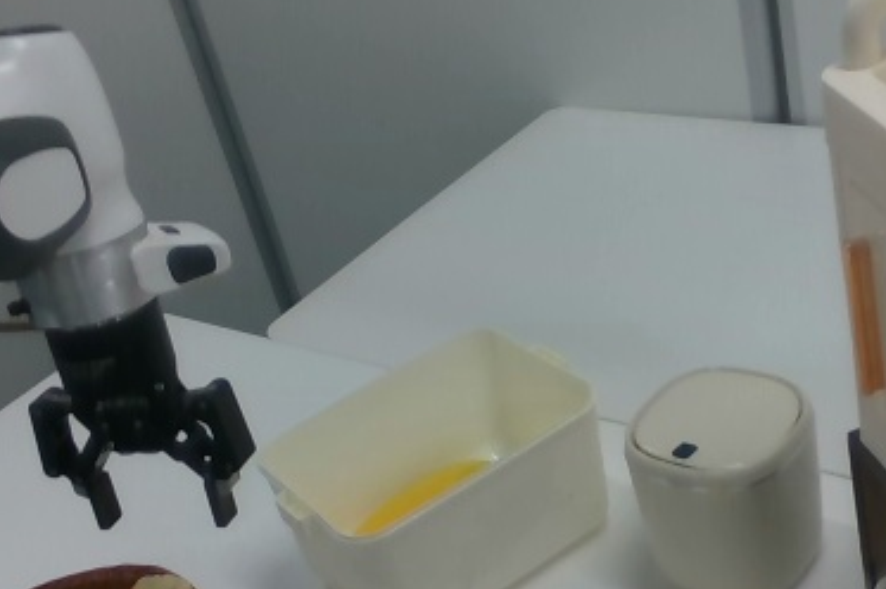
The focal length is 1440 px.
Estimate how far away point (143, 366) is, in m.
0.940
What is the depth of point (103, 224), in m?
0.896
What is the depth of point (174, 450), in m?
0.968
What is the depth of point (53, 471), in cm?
100.8
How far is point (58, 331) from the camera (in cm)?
94.5
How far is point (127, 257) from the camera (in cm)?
91.1
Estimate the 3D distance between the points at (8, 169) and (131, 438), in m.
0.241
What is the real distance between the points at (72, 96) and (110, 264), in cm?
10.6
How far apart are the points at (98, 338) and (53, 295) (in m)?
0.040
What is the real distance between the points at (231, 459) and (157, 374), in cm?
7.5
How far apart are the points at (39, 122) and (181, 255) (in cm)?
13.3
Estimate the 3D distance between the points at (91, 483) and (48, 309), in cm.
15.7
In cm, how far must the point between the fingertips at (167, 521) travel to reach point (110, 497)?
4.7
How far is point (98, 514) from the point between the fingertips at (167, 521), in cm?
4.9
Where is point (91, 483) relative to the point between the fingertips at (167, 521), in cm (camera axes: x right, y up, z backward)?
-5.2, 2.7, 0.7
